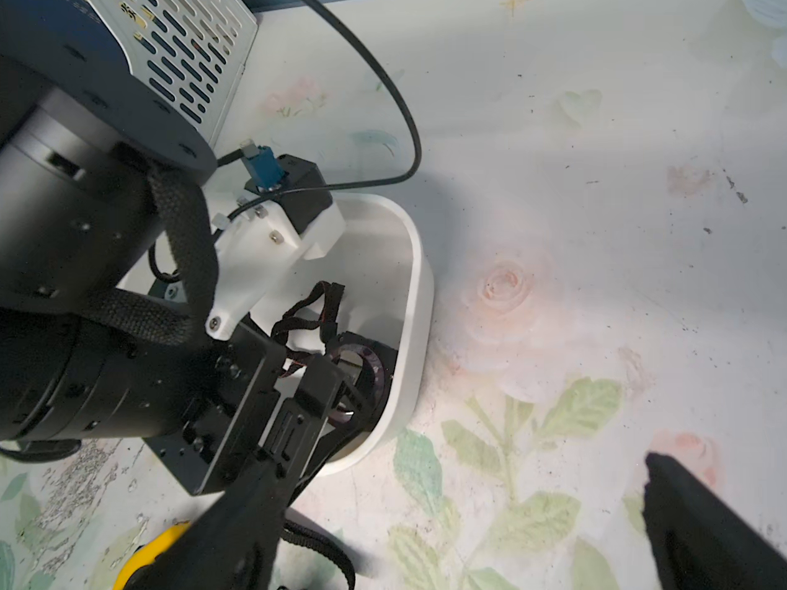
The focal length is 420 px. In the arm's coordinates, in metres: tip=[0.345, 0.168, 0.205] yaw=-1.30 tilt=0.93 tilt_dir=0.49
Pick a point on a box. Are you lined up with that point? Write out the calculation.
Box: pixel (420, 290)
Going straight down, the gripper lands at: (539, 458)
Error right in the image: about -0.063 m
Error up in the image: about 0.091 m
Image right, in the arm's axes = (cos(yaw), sin(yaw)) = (cos(-1.30), sin(-1.30)) = (0.267, -0.964)
Image up, in the arm's axes = (-sin(yaw), cos(yaw)) = (0.964, 0.267)
Move = error right * image right + error up * image up = -0.063 * (0.267, -0.964) + 0.091 * (0.964, 0.267) = (0.071, 0.085) m
New position = tip + move = (0.345, 0.168) + (0.071, 0.085) = (0.416, 0.253) m
Length of the move = sqrt(0.071^2 + 0.085^2) = 0.111 m
Lined up (within 0.02 m)? 0.111 >= 0.02, so no
